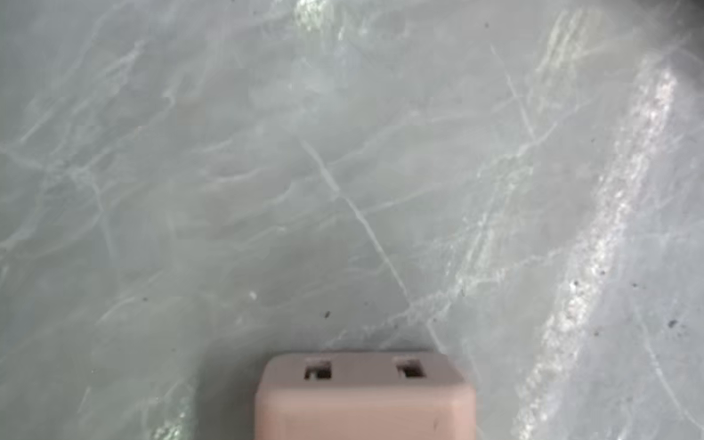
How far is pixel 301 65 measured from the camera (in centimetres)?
12.4

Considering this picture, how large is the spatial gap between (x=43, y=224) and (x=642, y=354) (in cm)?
13.1

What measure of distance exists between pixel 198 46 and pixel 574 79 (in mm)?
78

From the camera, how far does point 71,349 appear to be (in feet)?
0.419

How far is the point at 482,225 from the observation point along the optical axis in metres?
0.128

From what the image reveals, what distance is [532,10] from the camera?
12.5 centimetres

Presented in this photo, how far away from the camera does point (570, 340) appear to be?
0.427 feet

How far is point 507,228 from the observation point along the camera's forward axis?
12.8 centimetres

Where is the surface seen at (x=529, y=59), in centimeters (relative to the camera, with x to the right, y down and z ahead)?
(3.8, -3.1, 12.5)

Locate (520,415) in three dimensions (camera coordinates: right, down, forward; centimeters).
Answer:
(3.8, 4.2, 13.1)

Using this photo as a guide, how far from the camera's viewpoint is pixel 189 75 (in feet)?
0.407

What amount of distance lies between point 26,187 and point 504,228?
0.098 metres

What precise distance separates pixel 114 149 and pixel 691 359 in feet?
0.437

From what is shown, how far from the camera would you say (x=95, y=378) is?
0.128 meters

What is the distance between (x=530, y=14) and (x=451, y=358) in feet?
0.231

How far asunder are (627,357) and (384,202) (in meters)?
0.065

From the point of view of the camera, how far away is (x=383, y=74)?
12.5 cm

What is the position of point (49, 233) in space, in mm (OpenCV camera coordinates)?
(-61, 3, 126)
